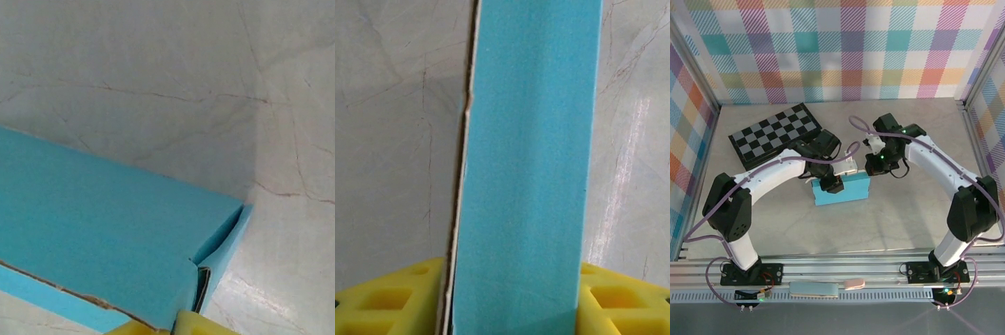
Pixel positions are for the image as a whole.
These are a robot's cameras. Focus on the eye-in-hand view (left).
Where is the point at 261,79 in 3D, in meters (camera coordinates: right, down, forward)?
(0.051, -0.048, 0.208)

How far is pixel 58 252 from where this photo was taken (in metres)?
0.103

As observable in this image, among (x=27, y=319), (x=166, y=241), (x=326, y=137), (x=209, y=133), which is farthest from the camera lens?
(x=27, y=319)

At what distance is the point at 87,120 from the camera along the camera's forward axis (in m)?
0.248

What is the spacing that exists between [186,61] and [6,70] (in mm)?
131

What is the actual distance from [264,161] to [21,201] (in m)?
0.136

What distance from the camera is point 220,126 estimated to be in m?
0.219

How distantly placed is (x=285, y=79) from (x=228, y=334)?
160mm

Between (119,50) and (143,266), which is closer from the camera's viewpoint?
(143,266)

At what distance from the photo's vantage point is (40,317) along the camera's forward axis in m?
0.289

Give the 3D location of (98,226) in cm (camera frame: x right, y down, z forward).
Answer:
(-2.3, 2.0, 12.6)

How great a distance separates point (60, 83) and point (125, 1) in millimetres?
67

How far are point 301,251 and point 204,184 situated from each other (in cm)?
6.9

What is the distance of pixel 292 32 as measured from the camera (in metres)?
0.199

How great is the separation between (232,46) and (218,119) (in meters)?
0.040

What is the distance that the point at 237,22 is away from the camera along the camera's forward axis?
208 mm

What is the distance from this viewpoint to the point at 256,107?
0.211 meters

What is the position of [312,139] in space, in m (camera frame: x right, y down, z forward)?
(0.079, -0.015, 0.203)

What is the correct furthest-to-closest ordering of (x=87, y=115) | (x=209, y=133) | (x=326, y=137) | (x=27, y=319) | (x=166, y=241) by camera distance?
(x=27, y=319) > (x=87, y=115) > (x=209, y=133) > (x=326, y=137) > (x=166, y=241)

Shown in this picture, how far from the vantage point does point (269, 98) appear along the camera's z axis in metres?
0.208

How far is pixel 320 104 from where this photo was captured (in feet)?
0.655

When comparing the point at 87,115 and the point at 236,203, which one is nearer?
the point at 236,203

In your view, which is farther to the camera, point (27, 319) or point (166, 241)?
point (27, 319)
